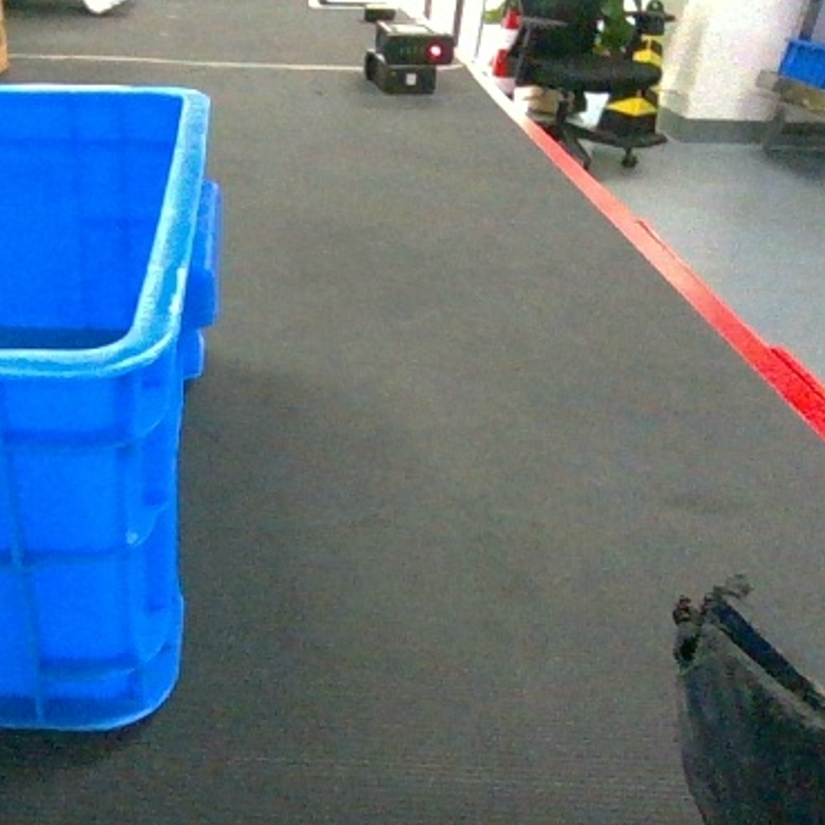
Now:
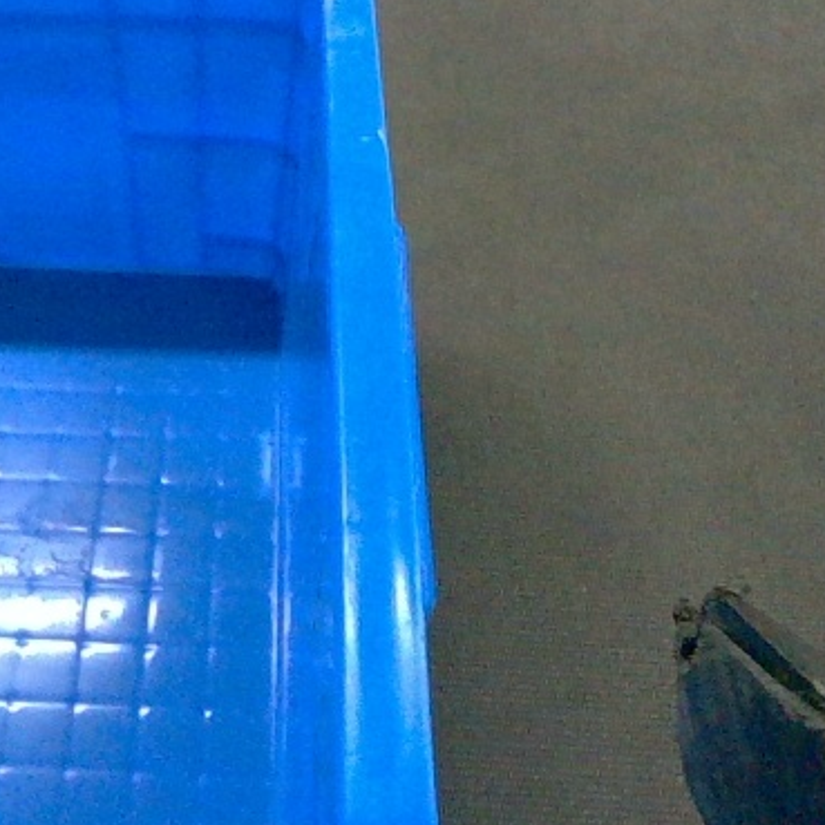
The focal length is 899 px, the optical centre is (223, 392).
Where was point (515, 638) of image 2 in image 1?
[327, 496]
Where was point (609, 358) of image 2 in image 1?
[401, 377]
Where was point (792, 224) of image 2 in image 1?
[530, 320]
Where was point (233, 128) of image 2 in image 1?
[144, 209]
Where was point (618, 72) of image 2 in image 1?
[421, 254]
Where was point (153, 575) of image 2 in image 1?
hidden
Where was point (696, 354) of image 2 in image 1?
[460, 375]
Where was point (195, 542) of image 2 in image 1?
hidden
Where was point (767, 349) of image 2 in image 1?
[508, 373]
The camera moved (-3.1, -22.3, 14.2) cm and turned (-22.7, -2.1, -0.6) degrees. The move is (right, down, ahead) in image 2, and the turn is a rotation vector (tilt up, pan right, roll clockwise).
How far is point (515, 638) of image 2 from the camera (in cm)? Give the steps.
In image 1: (327, 496)
Lens distortion: small
Corrected for the turn = (327, 496) rotated by (22.7, 2.1, 0.6) degrees = (366, 133)
Shift in y = 133 - 638 = -505 px
Pixels from centre = 133 - 392 = -259 px
Depth = (focal length · move down - pixels from centre · move ahead) / shift = (899 · (-22.3) - (-259) · 14.2) / (-505) = (-20047.7 - (-3677.8)) / (-505) = -16369.9 / (-505) = 32.4 cm
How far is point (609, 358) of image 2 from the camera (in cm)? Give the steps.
In image 1: (401, 377)
Lens distortion: small
Corrected for the turn = (401, 377) rotated by (22.7, 2.1, 0.6) degrees = (456, -1)
Shift in y = -1 - 358 = -359 px
Pixels from centre = -1 - 392 = -393 px
Depth = (focal length · move down - pixels from centre · move ahead) / shift = (899 · (-22.3) - (-393) · 14.2) / (-359) = (-20047.7 - (-5580.6)) / (-359) = -14467.1 / (-359) = 40.3 cm
